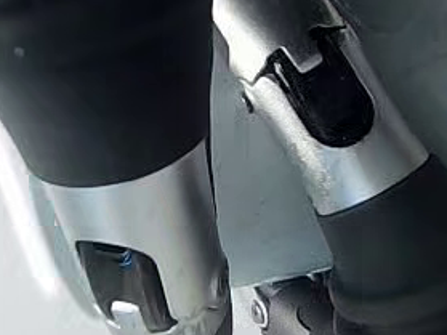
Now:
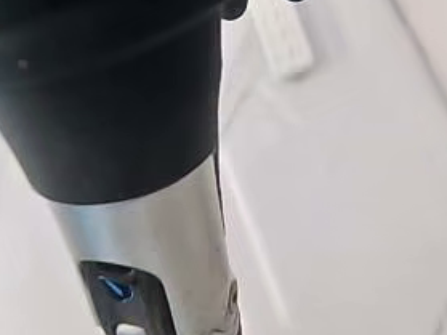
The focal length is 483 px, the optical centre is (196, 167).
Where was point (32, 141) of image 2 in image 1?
on the gripper
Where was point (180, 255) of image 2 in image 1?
on the gripper
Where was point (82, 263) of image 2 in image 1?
on the gripper
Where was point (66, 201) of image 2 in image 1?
on the gripper
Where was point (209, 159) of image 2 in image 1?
on the gripper
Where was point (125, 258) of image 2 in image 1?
on the gripper
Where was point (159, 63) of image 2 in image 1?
on the gripper
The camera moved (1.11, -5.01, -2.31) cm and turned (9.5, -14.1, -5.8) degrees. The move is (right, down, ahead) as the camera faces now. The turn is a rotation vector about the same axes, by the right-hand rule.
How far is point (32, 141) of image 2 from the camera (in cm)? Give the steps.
In image 1: it moves with the camera, so can't triangulate
Depth by eye ≈ 6.2 cm
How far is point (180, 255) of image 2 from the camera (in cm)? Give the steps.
In image 1: it moves with the camera, so can't triangulate
Depth by eye ≈ 7.3 cm
